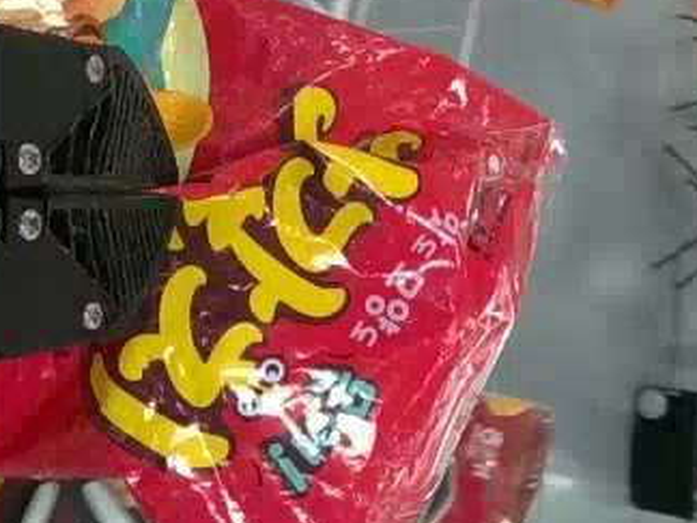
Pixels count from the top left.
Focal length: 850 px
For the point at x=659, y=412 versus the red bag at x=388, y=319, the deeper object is the point at x=659, y=412.
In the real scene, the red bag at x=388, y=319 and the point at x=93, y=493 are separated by 7.1 inches, point to point.
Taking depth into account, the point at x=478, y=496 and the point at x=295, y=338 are 8.9 inches apart.
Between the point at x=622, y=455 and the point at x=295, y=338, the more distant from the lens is the point at x=622, y=455.
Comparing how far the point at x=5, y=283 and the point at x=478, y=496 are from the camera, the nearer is the point at x=5, y=283.
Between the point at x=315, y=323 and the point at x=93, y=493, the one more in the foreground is the point at x=315, y=323.
